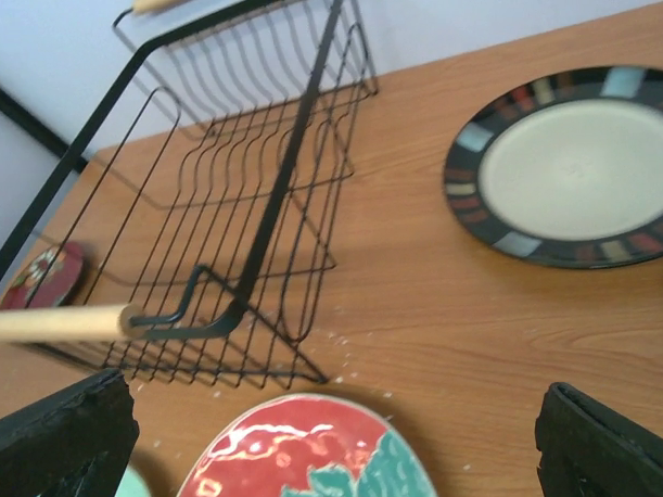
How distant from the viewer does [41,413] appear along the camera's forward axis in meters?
0.068

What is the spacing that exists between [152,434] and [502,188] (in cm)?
40.3

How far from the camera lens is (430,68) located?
1.784ft

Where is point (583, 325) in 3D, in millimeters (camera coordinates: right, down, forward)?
(181, 55, 302)

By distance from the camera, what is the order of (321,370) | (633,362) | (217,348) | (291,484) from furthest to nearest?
1. (217,348)
2. (321,370)
3. (291,484)
4. (633,362)

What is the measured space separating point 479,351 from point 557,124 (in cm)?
23.2

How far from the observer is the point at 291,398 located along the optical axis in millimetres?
335

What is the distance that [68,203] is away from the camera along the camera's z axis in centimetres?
77.2

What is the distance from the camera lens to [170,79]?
657 millimetres

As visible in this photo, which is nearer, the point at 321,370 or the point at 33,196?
the point at 321,370

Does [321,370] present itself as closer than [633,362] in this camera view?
No

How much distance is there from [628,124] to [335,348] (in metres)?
0.323

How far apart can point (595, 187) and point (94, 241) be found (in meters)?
0.659

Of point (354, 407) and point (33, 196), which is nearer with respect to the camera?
point (354, 407)

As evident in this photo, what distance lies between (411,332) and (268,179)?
0.972ft

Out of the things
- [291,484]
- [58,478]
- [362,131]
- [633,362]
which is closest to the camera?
[58,478]

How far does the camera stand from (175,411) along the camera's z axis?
16.06 inches

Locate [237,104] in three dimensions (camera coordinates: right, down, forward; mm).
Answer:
(-149, -227, 669)

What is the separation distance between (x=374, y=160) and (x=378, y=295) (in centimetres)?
17.9

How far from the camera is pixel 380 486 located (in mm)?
285

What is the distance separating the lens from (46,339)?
23.2 cm

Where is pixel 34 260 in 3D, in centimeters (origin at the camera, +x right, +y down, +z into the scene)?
(-47.0, 2.0, 66.5)

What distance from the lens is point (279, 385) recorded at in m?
0.376
